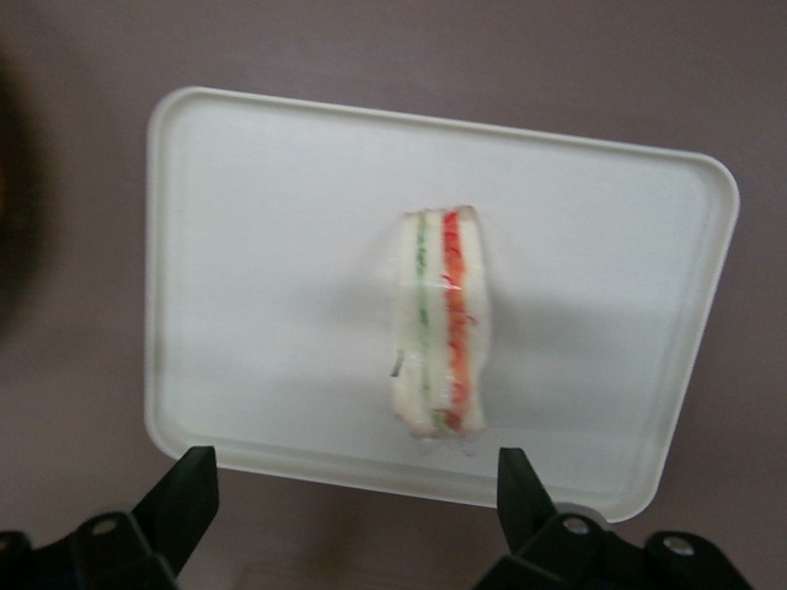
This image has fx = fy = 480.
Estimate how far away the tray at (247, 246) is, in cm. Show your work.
True size ~ 38.7 cm
Edges: (146, 270), (699, 344)
Size in the image = sqrt((699 - 146)**2 + (344 - 270)**2) = 558 px
Depth = focal length * true size / size in the image = 480 * 38.7 / 558 = 33.3 cm
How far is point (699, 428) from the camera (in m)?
0.340
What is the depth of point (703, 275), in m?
0.315
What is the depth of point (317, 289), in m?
0.332
